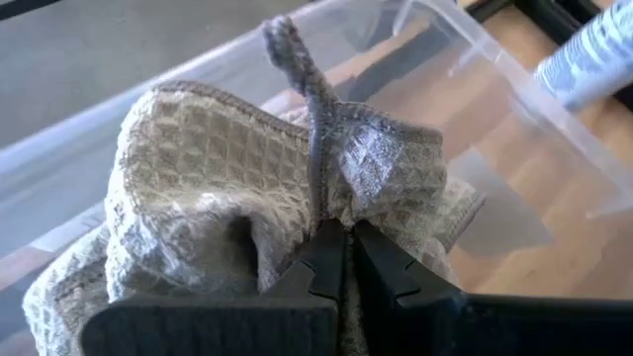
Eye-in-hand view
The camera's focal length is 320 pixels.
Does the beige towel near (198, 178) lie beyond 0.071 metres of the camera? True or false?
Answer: true
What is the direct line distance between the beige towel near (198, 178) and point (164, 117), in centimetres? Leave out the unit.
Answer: 2.2
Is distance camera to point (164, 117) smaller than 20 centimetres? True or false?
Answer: true
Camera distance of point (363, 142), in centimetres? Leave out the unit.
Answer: 10.4
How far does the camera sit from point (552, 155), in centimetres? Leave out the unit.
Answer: 29.7
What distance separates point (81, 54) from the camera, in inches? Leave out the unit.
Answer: 42.6
